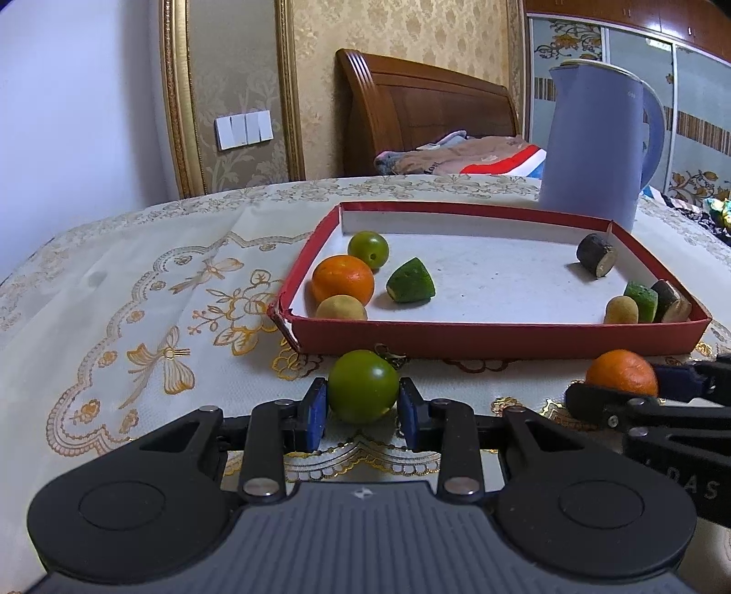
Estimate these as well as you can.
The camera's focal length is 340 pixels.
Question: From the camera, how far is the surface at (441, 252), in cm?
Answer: approx. 31.4 cm

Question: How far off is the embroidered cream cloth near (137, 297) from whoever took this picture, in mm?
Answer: approx. 270 mm

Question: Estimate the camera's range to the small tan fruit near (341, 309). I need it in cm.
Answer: approx. 20.0 cm

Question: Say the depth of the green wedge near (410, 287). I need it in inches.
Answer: approx. 9.3 in

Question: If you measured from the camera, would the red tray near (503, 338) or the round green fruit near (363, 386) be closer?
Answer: the round green fruit

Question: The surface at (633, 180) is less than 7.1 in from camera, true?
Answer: no

